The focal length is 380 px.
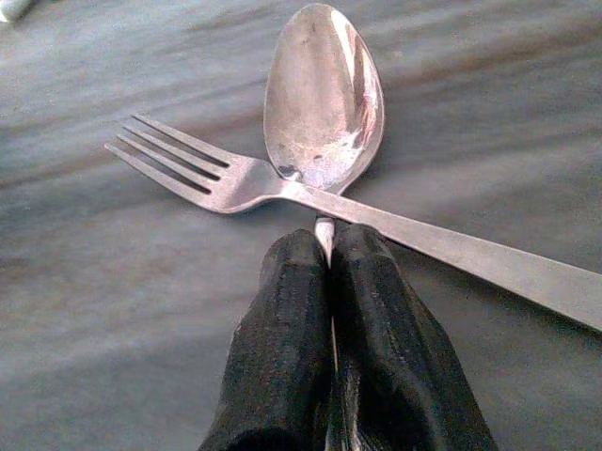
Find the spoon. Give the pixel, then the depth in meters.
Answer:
[324,98], 0.125 meters

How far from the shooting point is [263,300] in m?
0.07

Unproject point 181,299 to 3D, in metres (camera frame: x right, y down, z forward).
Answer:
(-0.033, 0.024, 0.108)

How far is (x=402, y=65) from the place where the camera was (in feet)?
0.44

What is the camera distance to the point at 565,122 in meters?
0.11

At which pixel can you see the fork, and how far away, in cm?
[202, 168], 13.0 cm

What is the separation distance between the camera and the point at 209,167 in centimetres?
12.9

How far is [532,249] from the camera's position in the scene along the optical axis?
0.09 m

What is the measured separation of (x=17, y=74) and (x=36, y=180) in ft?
0.30

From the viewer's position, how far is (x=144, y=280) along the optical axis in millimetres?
115

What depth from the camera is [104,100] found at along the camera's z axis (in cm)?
17.2

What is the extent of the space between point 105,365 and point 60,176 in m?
0.09

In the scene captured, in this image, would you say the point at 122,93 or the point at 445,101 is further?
the point at 122,93

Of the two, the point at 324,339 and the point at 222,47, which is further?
the point at 222,47

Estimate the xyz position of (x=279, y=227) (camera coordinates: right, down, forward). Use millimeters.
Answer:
(-5, 4, 114)

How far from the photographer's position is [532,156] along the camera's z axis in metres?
0.10

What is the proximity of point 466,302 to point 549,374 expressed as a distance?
0.069ft

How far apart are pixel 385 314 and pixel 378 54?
4.29 inches

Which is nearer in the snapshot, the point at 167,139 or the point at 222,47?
the point at 167,139
